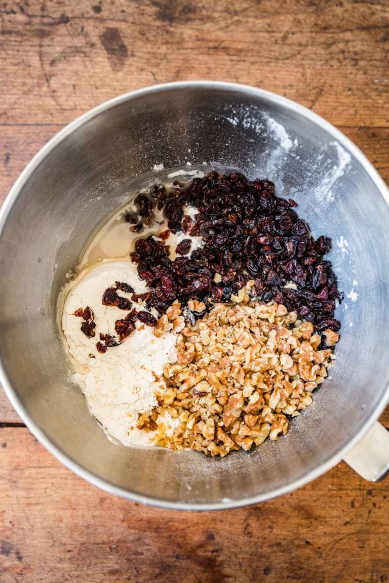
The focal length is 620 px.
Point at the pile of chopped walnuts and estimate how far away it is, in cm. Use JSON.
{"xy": [237, 376], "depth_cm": 38.5}
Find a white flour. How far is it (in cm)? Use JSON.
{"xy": [122, 363], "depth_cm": 39.3}
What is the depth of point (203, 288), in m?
0.402
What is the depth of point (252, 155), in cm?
39.6
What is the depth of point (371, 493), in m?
0.413
